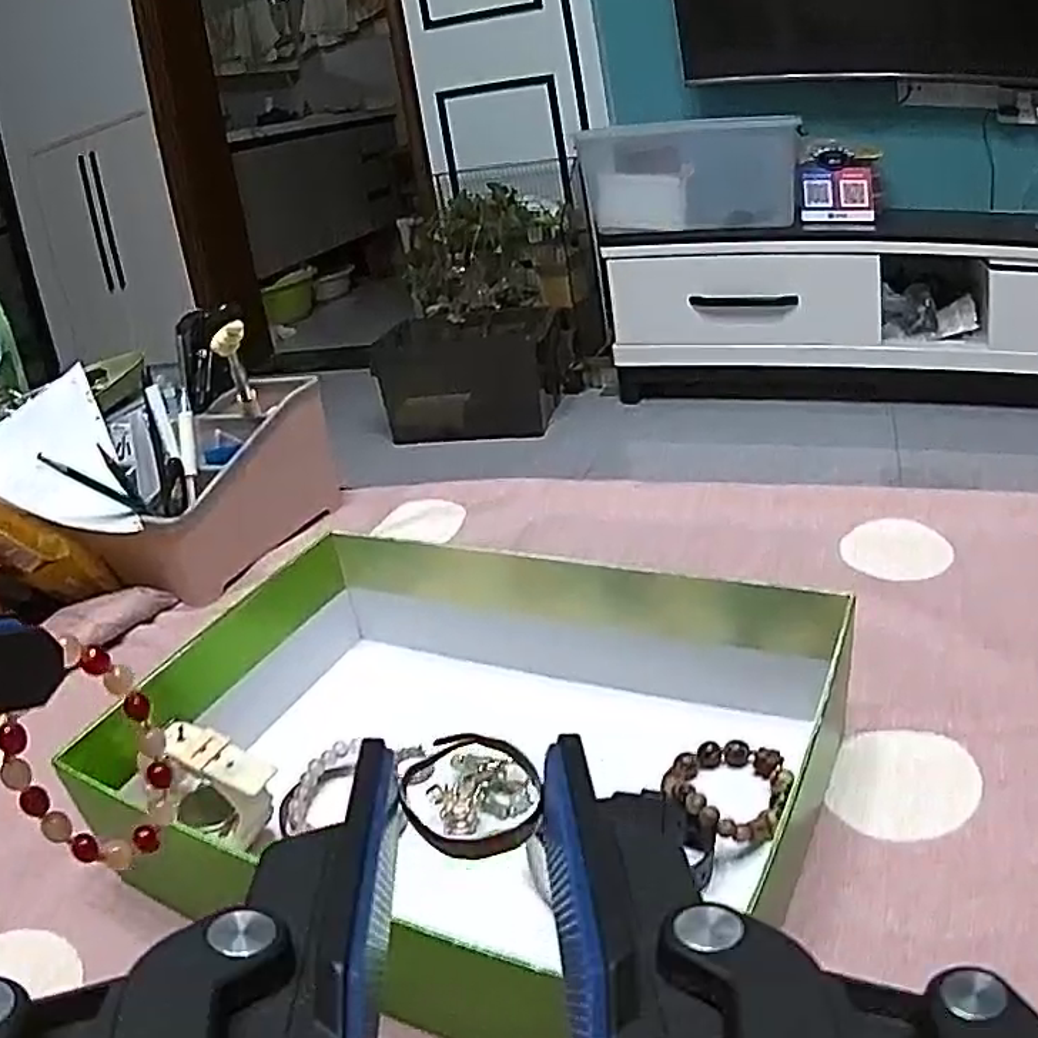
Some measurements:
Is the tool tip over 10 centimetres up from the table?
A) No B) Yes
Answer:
B
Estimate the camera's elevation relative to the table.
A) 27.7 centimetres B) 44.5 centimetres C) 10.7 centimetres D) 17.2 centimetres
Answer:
A
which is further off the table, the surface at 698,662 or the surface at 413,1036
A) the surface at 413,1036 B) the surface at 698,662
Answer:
B
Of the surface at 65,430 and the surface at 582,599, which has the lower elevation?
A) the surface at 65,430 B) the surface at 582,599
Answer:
B
